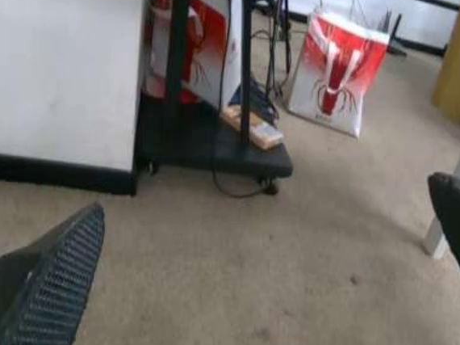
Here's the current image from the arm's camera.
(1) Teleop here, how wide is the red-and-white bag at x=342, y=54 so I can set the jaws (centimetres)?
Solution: 26.2 cm
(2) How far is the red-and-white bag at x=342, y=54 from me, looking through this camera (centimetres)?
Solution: 137.9 cm
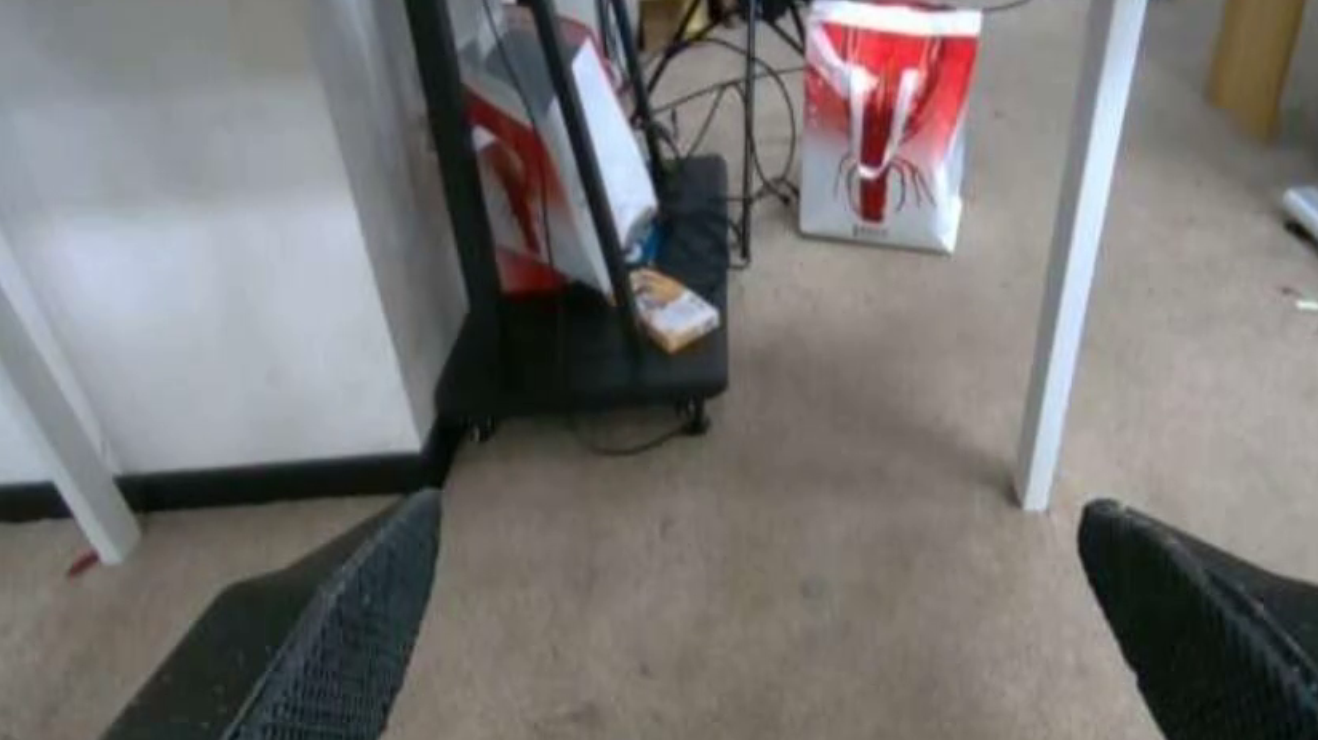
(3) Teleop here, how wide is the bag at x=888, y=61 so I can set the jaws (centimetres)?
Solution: 25.9 cm
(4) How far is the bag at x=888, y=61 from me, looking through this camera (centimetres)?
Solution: 126.7 cm
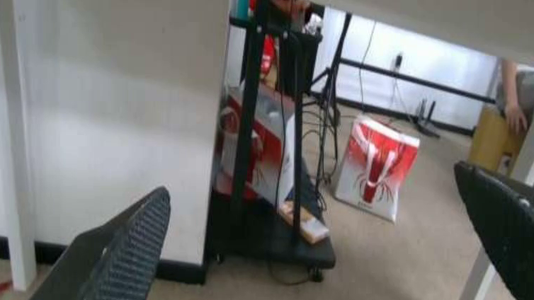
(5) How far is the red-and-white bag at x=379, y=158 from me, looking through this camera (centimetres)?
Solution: 145.5 cm
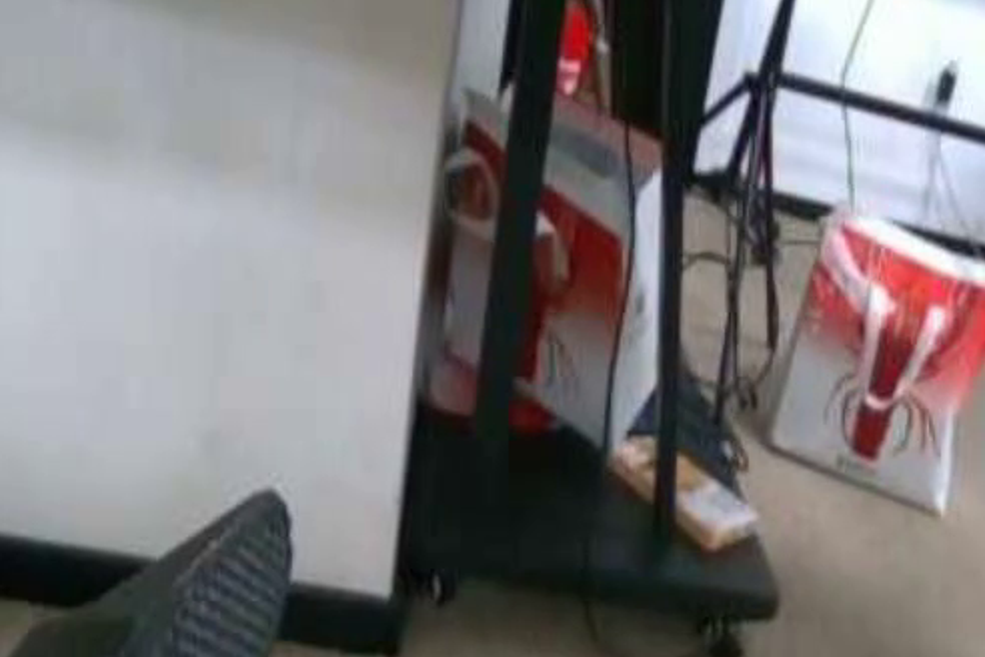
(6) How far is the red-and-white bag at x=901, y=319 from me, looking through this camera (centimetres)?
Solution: 142.3 cm
